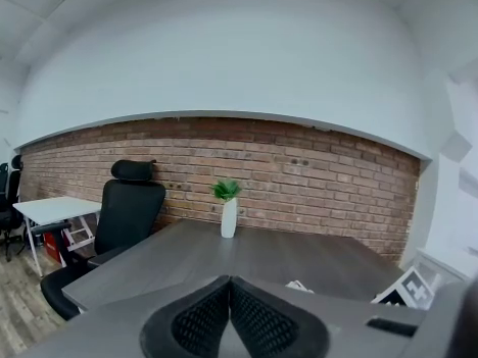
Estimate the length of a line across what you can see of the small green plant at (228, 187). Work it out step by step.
Real span ≈ 12.3 cm
Opposite edges: (214, 195), (237, 184)
Span in pixels = √((237 − 214)² + (195 − 184)²) = 25 px
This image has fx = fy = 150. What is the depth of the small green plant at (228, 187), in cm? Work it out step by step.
Depth = focal length × real span ÷ span in pixels = 150 × 12.3 ÷ 25 = 73.8 cm
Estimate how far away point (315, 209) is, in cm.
91.3
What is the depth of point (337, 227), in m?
0.91
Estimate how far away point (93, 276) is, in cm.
33.4
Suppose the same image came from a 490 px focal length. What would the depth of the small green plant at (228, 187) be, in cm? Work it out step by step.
Depth = focal length × real span ÷ span in pixels = 490 × 12.3 ÷ 25 = 241.1 cm
